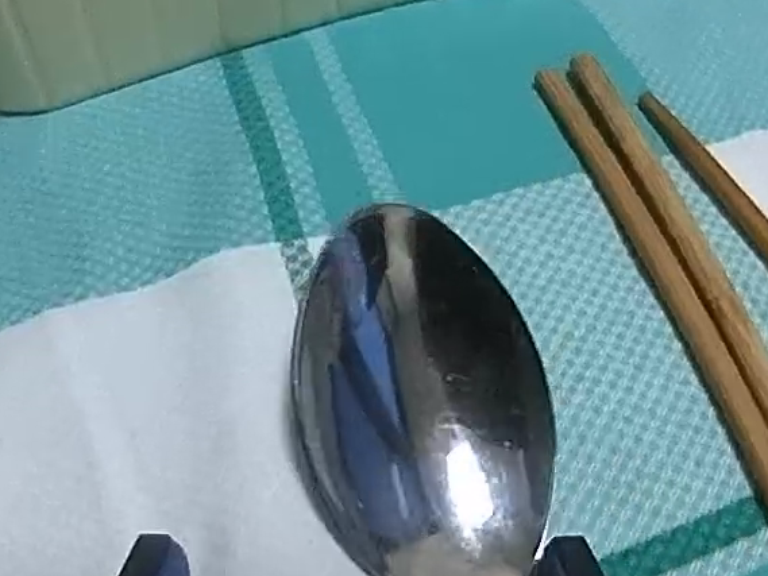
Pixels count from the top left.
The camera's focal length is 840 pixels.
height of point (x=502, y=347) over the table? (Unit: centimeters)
2
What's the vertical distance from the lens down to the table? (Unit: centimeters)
12
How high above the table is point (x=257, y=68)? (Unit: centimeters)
0
